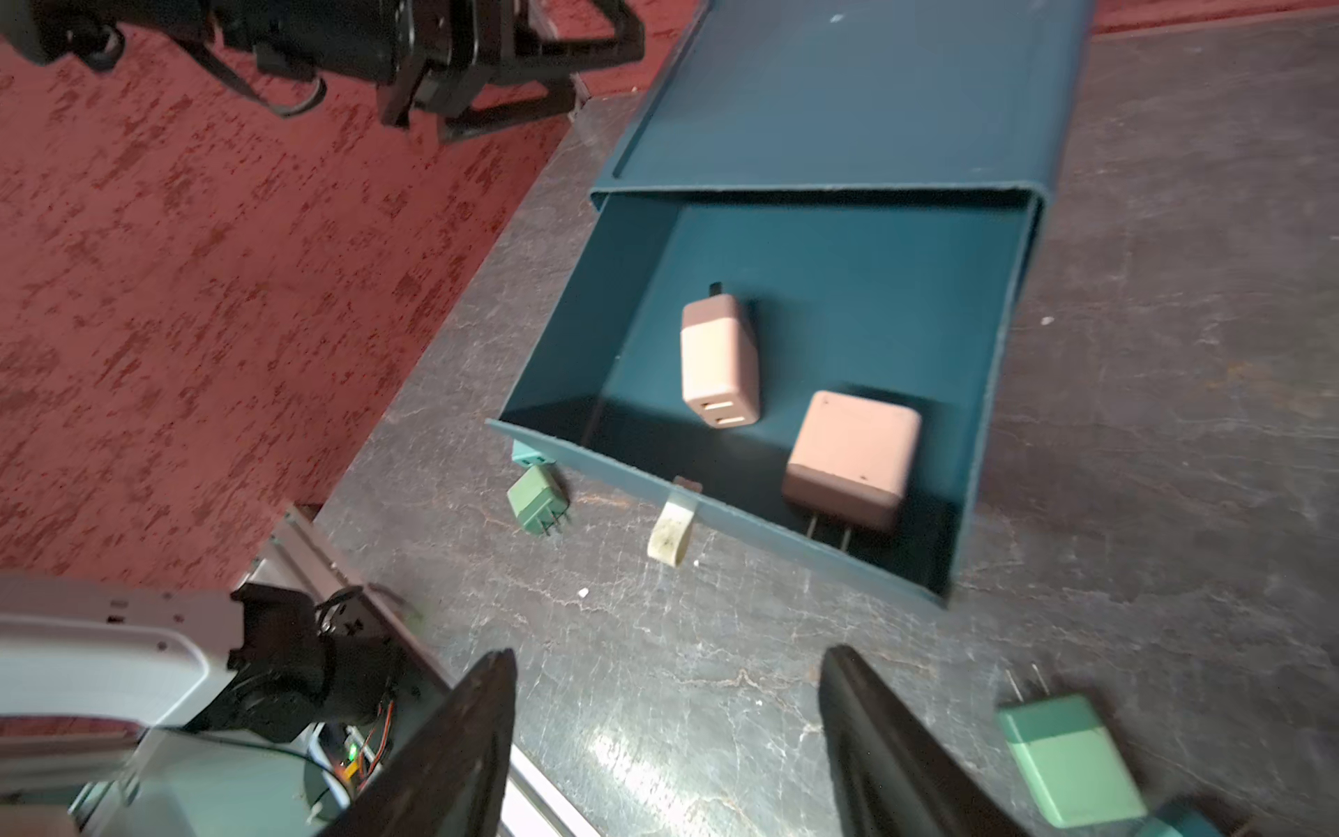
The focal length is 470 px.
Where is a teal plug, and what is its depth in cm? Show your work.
Pixel: (537, 501)
Edges: (521, 477), (552, 526)
Span in the image = √((552 − 521)² + (526 − 477)²) = 58 px
True span ≈ 5.2 cm
Depth = focal length × true span ÷ span in the image = 470 × 5.2 ÷ 58 = 42.1 cm
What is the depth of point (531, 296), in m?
0.602
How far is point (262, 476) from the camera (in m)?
0.590
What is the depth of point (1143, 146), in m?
0.358
